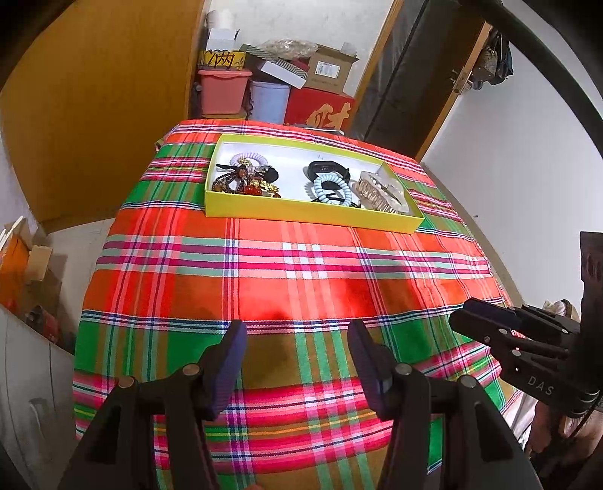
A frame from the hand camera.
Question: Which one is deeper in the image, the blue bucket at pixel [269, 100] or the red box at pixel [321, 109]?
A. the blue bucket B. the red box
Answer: B

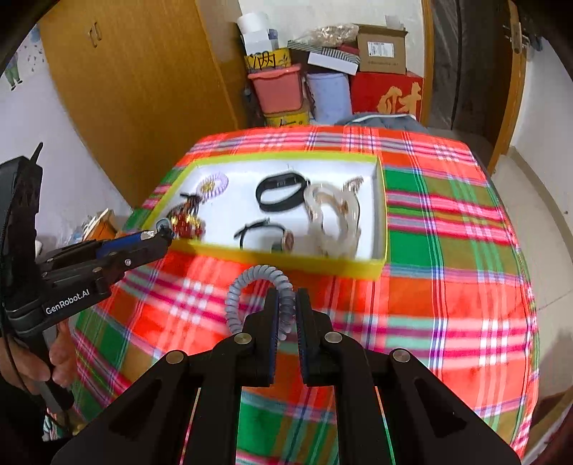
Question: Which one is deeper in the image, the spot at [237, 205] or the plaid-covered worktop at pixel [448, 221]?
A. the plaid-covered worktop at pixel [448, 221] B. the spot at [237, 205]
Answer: B

